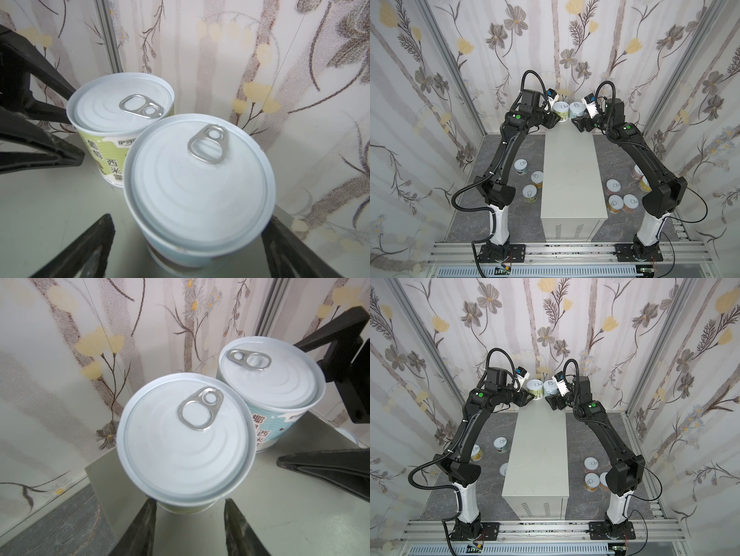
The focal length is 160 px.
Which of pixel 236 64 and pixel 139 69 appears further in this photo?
pixel 139 69

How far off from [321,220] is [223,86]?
37.8 centimetres

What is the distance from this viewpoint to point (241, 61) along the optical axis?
0.332 m

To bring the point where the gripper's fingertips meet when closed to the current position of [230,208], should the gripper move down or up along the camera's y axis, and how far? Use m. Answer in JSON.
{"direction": "up", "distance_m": 0.019}

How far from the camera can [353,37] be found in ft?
0.694

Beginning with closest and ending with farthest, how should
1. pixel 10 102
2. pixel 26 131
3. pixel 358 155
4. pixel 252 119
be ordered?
pixel 26 131, pixel 10 102, pixel 358 155, pixel 252 119

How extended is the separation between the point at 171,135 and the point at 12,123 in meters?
0.093

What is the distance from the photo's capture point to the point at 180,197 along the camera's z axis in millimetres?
72

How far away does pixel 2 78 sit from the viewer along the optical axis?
12.6 cm

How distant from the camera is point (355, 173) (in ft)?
0.936

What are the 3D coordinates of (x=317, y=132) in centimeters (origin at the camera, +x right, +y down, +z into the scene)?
(25.4, -1.2, 29.7)

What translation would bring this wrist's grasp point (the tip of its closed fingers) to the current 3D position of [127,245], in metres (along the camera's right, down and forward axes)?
(-0.040, 0.021, 0.015)

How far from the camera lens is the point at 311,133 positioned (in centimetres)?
30.5

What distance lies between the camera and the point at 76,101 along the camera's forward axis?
0.115 metres

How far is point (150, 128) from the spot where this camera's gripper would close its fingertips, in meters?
0.057

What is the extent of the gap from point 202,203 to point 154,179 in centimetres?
2.5

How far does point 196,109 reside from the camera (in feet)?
1.604

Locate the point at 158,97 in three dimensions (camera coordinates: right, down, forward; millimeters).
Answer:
(-21, -31, 123)

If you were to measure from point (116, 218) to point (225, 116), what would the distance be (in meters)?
0.365

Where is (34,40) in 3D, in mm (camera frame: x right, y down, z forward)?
(-457, -278, 471)

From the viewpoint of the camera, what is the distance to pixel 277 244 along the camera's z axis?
79 mm

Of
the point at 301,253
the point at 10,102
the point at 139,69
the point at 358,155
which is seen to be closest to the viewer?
the point at 301,253

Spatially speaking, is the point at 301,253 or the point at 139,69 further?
the point at 139,69

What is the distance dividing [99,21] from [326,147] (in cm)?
75.6

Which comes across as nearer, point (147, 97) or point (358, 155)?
point (147, 97)

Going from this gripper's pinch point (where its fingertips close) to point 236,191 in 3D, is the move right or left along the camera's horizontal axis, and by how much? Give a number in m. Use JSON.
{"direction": "right", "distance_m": 0.024}

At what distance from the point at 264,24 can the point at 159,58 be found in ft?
1.054
